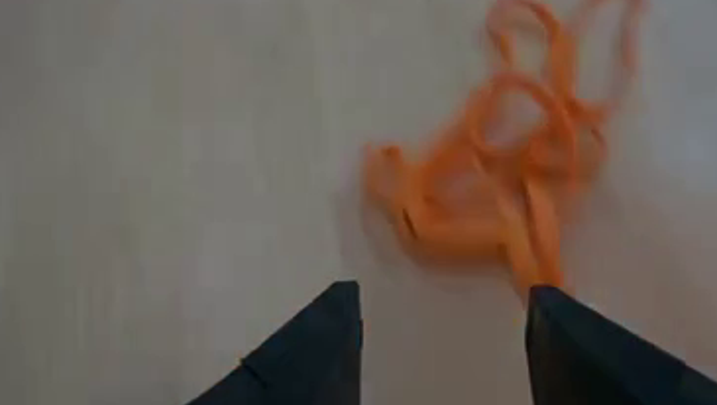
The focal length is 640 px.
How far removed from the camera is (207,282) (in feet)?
0.546

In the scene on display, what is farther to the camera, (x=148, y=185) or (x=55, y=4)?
(x=55, y=4)

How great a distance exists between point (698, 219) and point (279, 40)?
5.76 inches

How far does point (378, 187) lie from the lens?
187 mm

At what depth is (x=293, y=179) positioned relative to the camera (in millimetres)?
186

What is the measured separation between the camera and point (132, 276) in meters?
0.165

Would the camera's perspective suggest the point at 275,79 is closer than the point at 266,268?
No

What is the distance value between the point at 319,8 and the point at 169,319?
12.1 cm

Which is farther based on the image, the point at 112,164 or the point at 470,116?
the point at 470,116

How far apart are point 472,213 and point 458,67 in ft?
0.195

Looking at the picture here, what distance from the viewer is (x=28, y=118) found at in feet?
0.612

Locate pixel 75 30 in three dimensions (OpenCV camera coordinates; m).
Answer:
(-0.090, -0.055, 0.206)

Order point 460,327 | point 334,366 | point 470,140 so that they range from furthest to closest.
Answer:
point 470,140 → point 460,327 → point 334,366

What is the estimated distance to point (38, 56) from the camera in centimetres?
19.9

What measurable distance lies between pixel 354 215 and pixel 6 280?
9.0 cm

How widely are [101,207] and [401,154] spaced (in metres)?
0.086

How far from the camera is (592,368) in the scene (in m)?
0.074

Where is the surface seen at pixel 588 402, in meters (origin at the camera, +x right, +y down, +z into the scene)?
(0.028, 0.024, 0.076)

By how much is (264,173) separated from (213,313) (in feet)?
0.145

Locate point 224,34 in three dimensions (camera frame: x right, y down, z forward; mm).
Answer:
(-44, -56, 213)

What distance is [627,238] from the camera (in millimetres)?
189

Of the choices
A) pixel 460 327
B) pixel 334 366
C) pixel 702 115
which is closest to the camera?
pixel 334 366

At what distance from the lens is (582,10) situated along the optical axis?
0.241 meters
